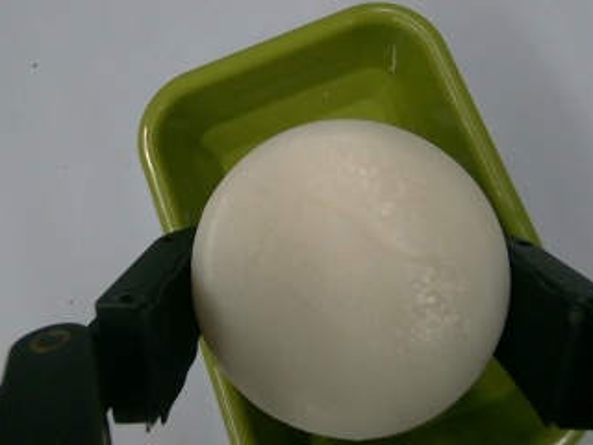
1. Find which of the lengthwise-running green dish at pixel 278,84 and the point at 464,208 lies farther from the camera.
lengthwise-running green dish at pixel 278,84
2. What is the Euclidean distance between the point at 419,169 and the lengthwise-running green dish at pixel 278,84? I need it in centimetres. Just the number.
6.6
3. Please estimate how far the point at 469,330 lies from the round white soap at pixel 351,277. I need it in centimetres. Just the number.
2.3
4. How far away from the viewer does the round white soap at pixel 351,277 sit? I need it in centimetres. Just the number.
7.0
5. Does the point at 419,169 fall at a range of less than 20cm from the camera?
Yes.
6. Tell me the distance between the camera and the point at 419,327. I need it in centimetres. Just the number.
6.8
